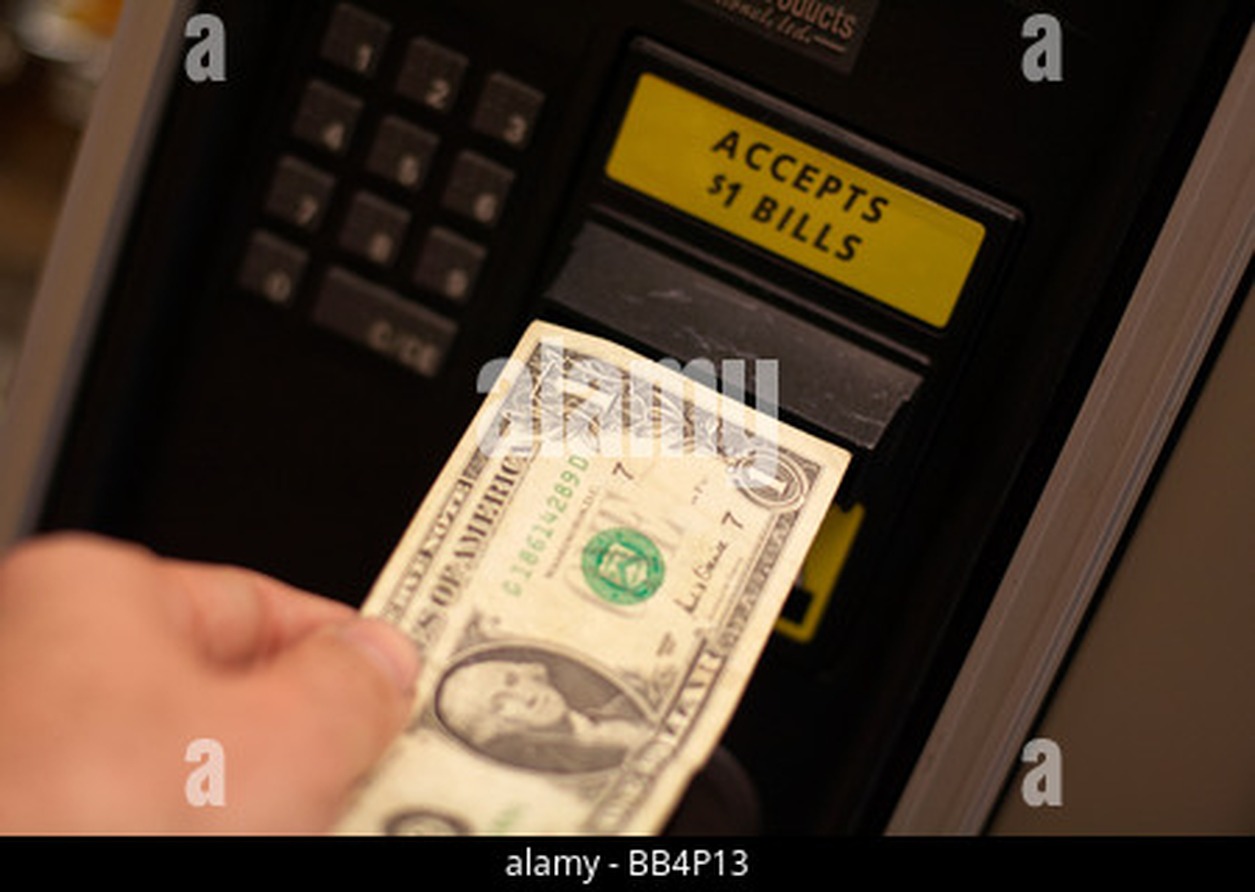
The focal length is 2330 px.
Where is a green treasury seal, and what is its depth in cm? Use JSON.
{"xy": [623, 567], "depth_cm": 45.5}
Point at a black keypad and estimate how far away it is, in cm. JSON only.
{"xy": [391, 185], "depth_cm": 49.1}
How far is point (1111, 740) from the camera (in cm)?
45.5
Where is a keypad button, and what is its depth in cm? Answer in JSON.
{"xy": [386, 321], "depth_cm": 49.5}
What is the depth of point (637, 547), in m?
0.457
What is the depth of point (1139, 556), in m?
0.448
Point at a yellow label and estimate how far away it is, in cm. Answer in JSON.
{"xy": [796, 202], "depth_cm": 46.4}
